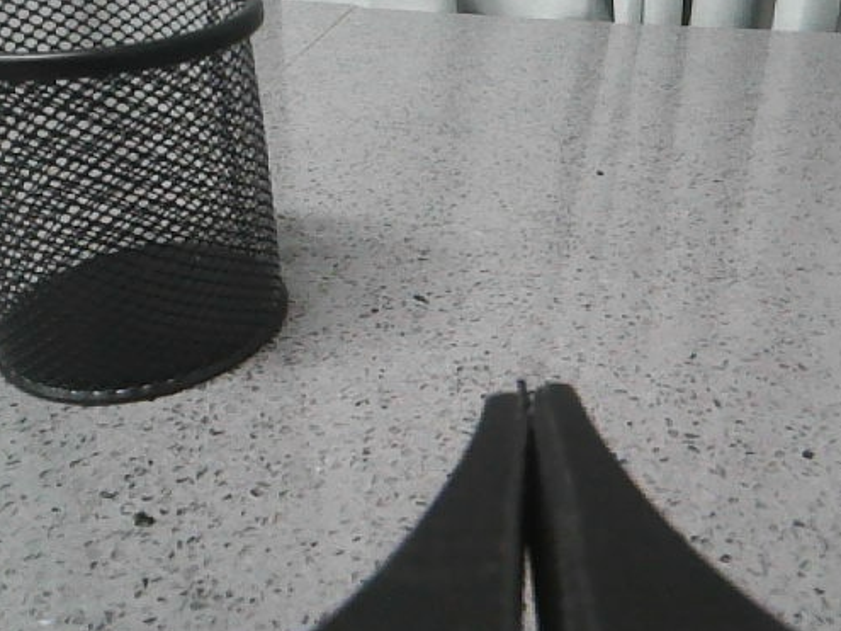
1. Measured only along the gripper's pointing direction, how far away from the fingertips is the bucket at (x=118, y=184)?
Something like 96 millimetres.
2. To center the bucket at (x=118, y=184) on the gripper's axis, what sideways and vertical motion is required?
99 millimetres to the left and 9 millimetres up, roughly.
